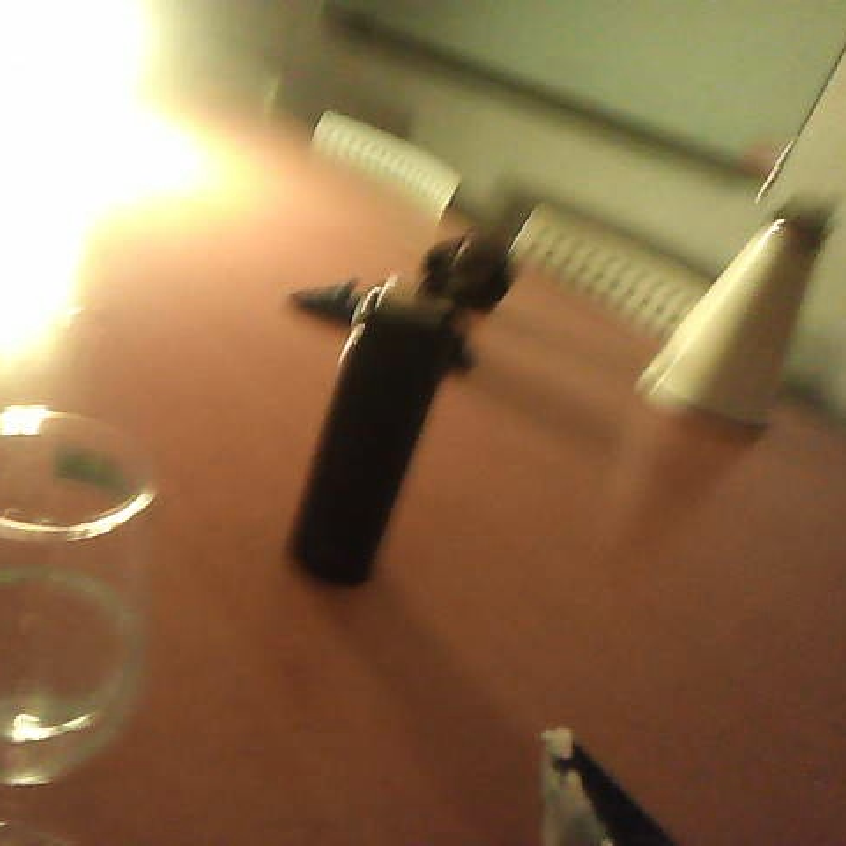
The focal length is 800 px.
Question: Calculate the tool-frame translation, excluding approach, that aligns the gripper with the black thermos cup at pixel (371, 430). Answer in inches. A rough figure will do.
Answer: 2 to the right, then 6 down

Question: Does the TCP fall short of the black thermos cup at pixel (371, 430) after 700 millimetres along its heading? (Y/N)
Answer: N

